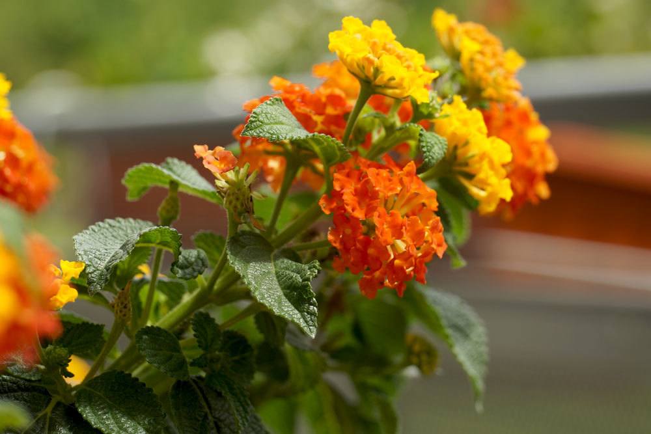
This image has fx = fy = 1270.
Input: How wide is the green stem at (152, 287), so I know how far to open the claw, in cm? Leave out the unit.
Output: 0.2
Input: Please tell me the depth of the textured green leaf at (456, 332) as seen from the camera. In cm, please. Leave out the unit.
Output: 40.7
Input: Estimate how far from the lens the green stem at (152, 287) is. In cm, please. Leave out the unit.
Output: 33.9
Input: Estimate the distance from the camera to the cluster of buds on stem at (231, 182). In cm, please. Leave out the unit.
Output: 32.5
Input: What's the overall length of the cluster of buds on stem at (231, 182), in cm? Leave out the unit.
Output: 2.6
